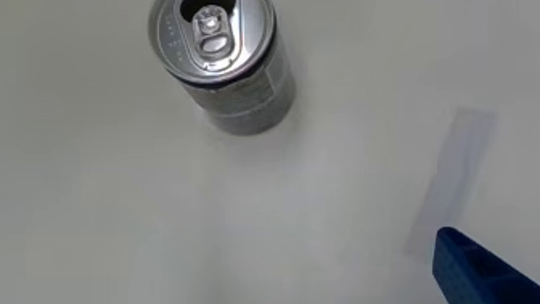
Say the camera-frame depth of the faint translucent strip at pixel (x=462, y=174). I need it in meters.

0.316 meters.

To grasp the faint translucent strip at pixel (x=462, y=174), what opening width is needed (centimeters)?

1.9 centimeters.

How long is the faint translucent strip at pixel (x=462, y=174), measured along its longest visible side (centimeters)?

8.1 centimeters.

